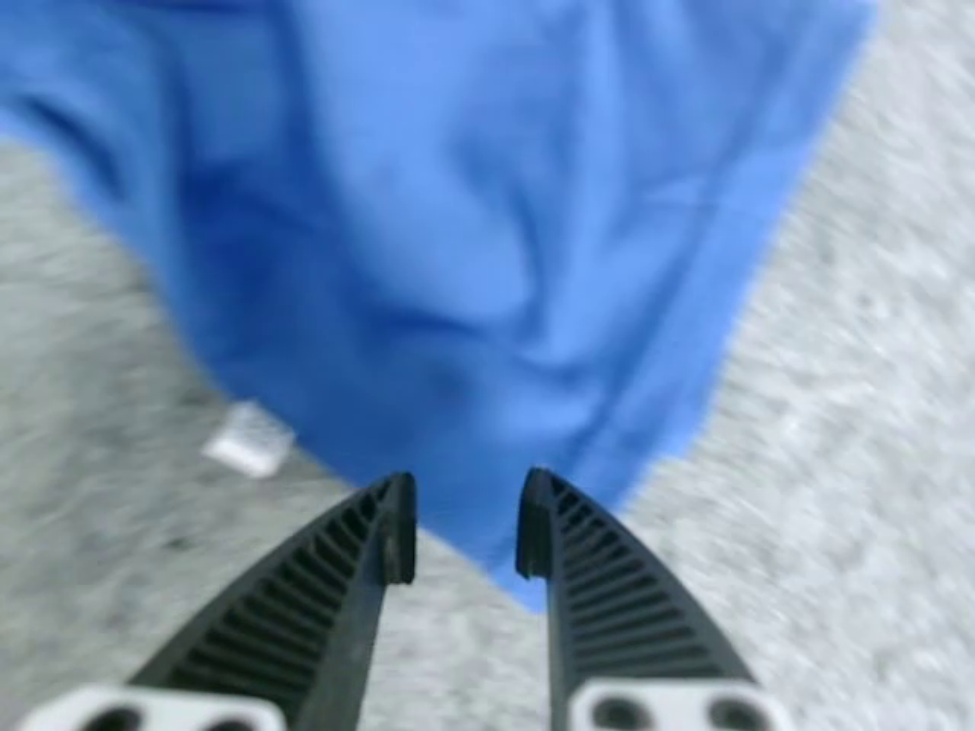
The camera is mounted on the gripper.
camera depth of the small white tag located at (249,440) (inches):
7
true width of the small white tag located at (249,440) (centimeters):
2
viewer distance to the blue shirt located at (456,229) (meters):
0.17
